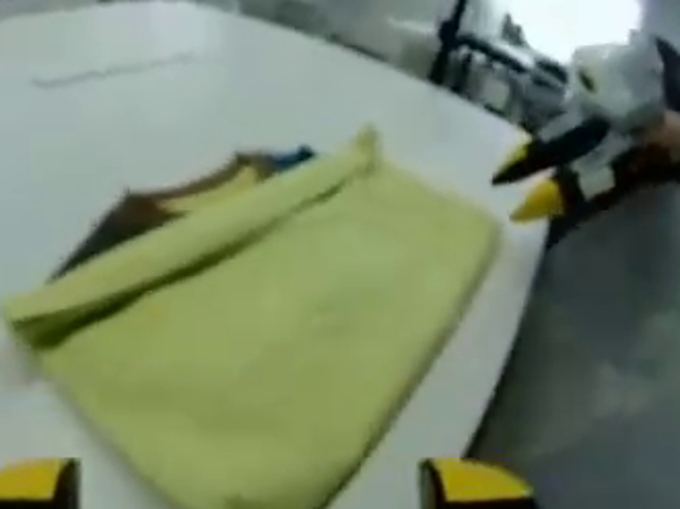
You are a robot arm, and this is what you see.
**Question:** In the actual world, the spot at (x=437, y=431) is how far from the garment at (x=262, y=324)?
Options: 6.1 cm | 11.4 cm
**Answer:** 11.4 cm

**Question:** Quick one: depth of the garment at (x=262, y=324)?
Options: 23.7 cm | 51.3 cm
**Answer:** 23.7 cm

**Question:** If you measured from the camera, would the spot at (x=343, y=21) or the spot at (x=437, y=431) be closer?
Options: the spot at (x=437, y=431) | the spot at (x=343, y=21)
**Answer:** the spot at (x=437, y=431)

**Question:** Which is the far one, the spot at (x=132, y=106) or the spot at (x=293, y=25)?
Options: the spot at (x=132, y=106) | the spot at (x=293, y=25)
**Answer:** the spot at (x=293, y=25)

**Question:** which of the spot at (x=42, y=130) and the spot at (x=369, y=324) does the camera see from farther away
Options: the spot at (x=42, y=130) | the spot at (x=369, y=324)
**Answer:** the spot at (x=42, y=130)

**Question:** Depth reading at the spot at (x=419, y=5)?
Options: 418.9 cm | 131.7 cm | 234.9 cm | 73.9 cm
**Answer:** 418.9 cm

